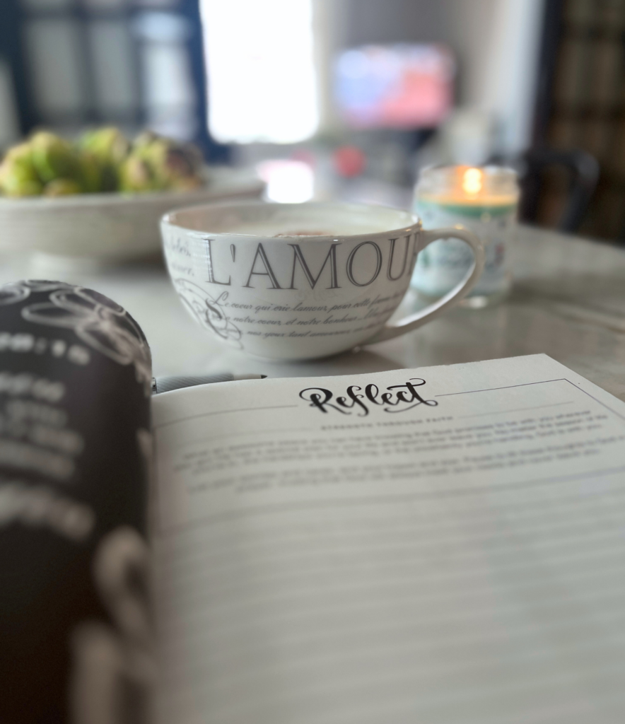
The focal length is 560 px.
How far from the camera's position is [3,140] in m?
2.01

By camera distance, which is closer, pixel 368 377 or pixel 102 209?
pixel 368 377

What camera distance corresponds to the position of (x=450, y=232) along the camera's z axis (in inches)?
13.9

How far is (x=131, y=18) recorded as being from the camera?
6.88ft

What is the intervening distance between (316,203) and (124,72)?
7.00ft

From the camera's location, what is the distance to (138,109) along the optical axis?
2211 millimetres

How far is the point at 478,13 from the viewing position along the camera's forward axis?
9.50ft

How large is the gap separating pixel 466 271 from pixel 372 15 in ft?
10.4

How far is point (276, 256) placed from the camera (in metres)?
0.30

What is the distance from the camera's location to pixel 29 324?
0.22 metres

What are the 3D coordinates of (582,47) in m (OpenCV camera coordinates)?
(1.04, -1.21, 2.15)

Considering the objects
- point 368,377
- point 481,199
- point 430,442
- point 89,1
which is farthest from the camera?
point 89,1

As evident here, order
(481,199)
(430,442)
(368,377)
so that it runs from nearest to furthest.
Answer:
(430,442), (368,377), (481,199)

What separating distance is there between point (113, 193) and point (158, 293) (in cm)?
16

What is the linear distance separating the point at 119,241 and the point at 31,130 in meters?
1.96

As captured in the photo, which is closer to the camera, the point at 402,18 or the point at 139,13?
the point at 139,13

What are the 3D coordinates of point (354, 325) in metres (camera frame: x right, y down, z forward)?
(0.02, -0.02, 0.33)

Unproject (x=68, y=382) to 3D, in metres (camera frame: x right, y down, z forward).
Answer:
(-0.09, 0.01, 0.20)

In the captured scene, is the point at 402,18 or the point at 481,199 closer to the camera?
the point at 481,199

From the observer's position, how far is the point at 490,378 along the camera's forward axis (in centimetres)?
30

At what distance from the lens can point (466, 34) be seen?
301cm

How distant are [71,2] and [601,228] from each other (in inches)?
87.1

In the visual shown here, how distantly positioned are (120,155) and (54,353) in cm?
47
